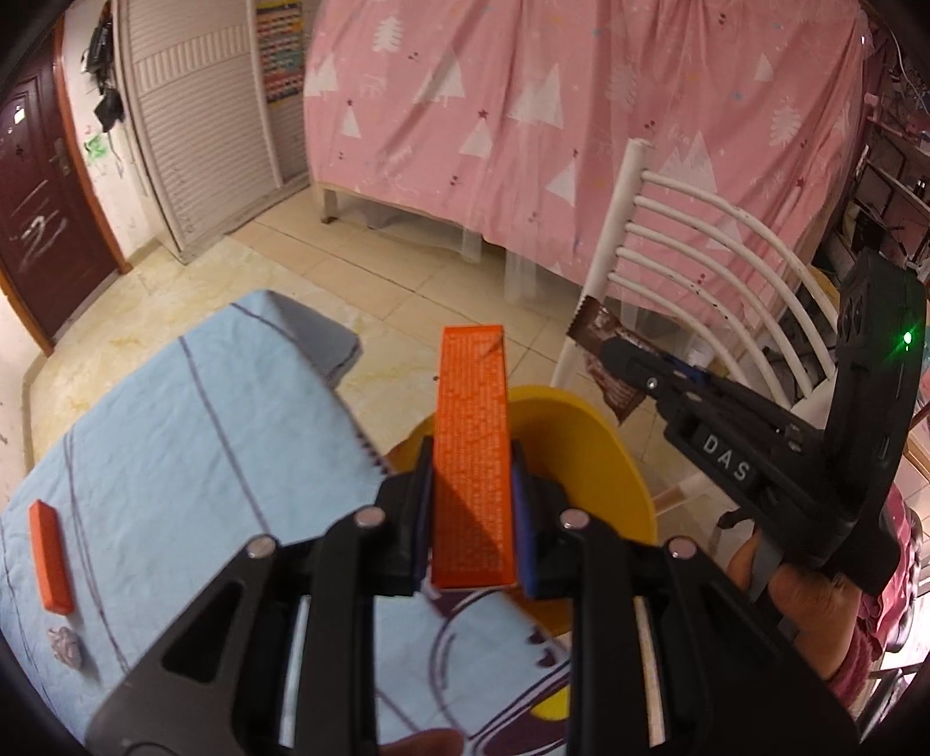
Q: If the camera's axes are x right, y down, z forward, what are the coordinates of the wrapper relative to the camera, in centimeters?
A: 7.1, -1.3, 18.9
